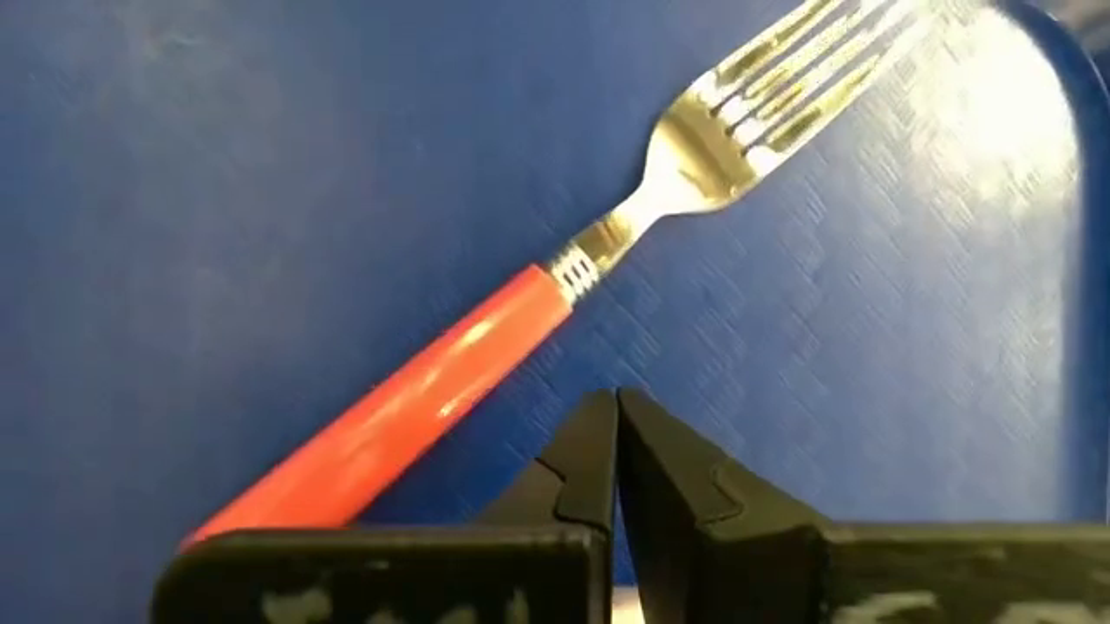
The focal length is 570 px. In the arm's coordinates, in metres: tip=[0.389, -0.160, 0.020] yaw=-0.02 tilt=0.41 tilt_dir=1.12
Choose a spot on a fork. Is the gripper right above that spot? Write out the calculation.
Fork: at (455, 385)
Spot straight below the gripper: (595, 394)
Error right in the picture ≈ -0.031 m
Error up in the picture ≈ 0.004 m
Picture right, in the arm's axes = (cos(yaw), sin(yaw)) = (cos(-0.02), sin(-0.02)) = (1.000, -0.020)
Picture up, in the arm's axes = (-sin(yaw), cos(yaw)) = (0.020, 1.000)
Move = error right × picture right + error up × picture up = -0.031 × (1.000, -0.020) + 0.004 × (0.020, 1.000) = (-0.031, 0.005) m
Target = tip + move = (0.389, -0.160) + (-0.031, 0.005) = (0.358, -0.155) m
Distance to move = √((-0.031)² + 0.005²) = 0.031 m
Lined up (within 0.02 m)? 0.031 ≥ 0.02, so no
